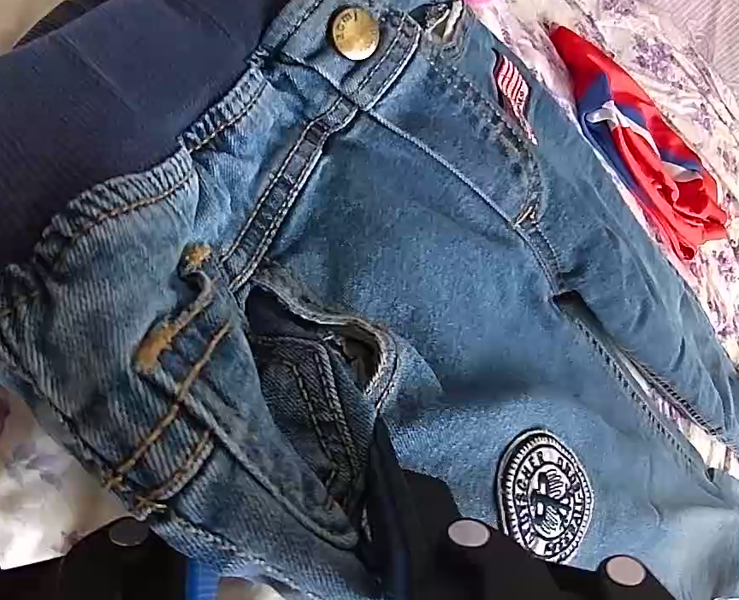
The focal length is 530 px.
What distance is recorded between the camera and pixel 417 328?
151 millimetres

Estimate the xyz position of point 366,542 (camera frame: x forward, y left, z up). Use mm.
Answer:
(91, 0, -45)

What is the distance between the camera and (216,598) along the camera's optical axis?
0.322 feet

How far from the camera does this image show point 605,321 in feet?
0.833

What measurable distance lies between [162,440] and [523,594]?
0.193 feet

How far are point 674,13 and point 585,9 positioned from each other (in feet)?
0.588

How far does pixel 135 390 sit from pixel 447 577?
0.186 feet

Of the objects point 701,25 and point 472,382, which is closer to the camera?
point 472,382

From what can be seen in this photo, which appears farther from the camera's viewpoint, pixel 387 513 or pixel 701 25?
pixel 701 25

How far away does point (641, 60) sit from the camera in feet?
1.881

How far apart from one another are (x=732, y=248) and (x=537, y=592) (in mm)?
763

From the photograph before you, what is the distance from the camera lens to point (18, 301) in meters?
0.069

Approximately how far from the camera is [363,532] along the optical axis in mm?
93

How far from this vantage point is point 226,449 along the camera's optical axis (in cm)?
7.9

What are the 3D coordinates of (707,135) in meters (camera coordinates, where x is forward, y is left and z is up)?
(0.589, -0.471, 0.221)

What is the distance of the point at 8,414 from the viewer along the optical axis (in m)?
0.090

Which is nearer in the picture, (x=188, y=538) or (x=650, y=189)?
(x=188, y=538)
